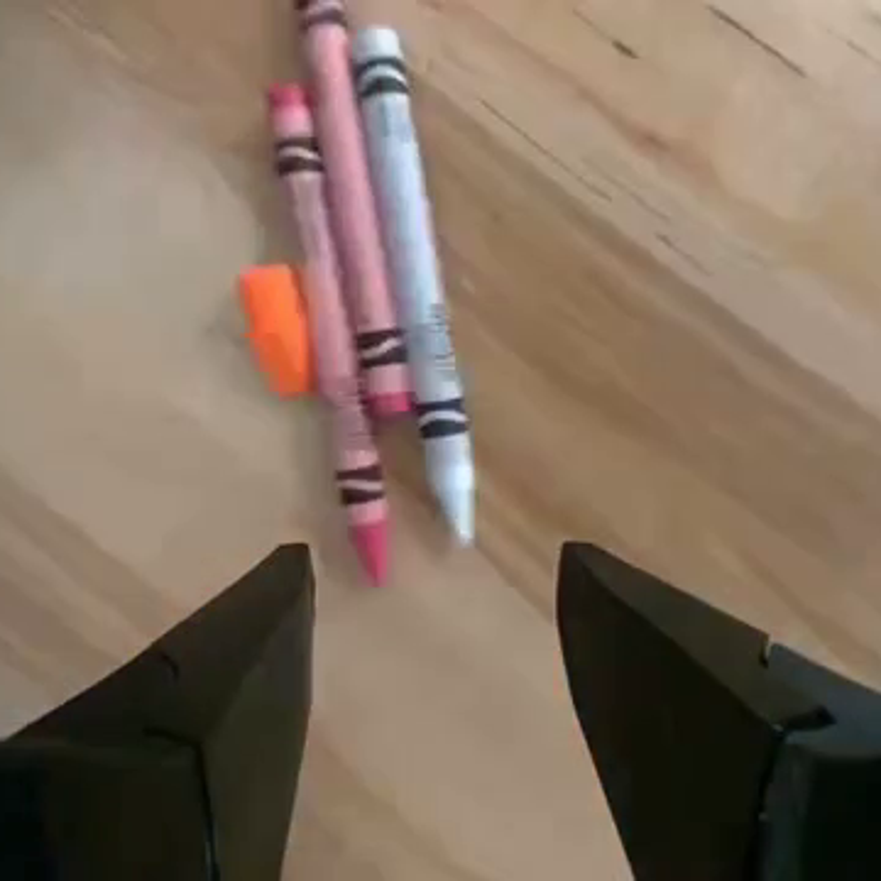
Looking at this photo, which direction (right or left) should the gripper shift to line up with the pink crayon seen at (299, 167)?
Left.
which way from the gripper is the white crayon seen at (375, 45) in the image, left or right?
Left.
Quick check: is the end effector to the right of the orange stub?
Yes.
